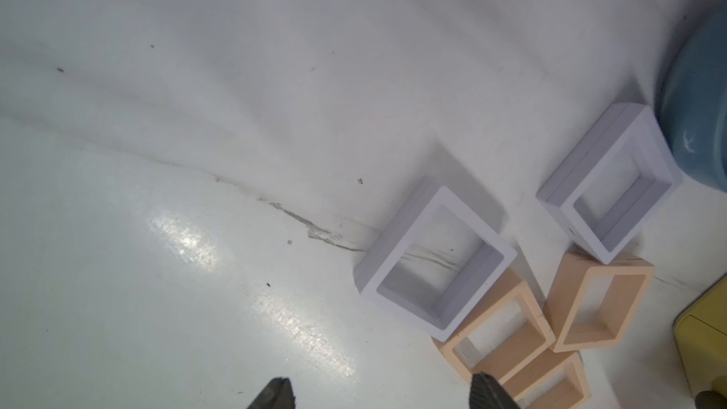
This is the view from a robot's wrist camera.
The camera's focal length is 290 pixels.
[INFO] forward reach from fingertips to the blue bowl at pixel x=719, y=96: 9.2 cm
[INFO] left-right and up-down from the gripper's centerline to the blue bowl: Right 17.0 cm, then up 7.4 cm
